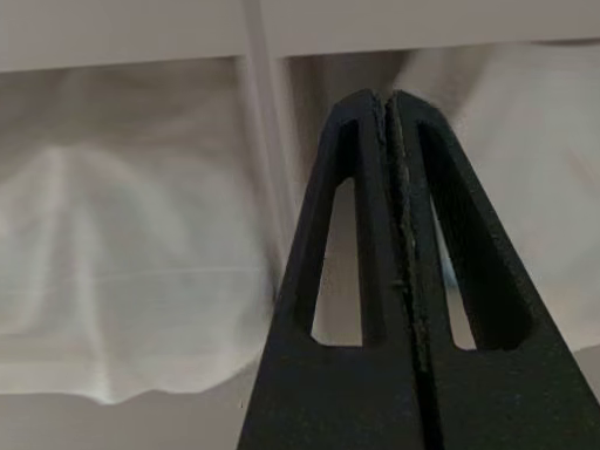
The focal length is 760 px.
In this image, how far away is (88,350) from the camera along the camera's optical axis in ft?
2.845

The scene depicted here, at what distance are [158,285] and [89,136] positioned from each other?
0.179 metres

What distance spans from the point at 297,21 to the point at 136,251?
37.6 cm

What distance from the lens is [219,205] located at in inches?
32.96

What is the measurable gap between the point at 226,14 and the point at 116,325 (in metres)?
0.423

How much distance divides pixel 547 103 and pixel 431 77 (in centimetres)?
12.1

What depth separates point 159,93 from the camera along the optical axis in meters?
0.865

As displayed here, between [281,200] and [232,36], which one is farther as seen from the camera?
[281,200]

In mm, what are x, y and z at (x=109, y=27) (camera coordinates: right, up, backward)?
(-144, 151, -572)

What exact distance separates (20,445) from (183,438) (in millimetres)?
212

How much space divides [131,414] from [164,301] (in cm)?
18.0

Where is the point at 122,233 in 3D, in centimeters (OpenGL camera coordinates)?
(-19.2, -0.7, -83.6)

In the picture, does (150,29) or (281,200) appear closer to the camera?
(150,29)

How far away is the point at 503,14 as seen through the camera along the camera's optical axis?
548 millimetres

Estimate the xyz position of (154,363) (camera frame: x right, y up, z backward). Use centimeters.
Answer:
(-16.1, -15.1, -86.9)

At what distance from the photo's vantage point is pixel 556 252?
818 mm

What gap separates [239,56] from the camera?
23.34 inches

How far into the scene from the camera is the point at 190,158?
0.828 m

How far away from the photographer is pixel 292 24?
1.856 ft

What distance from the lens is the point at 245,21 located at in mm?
568
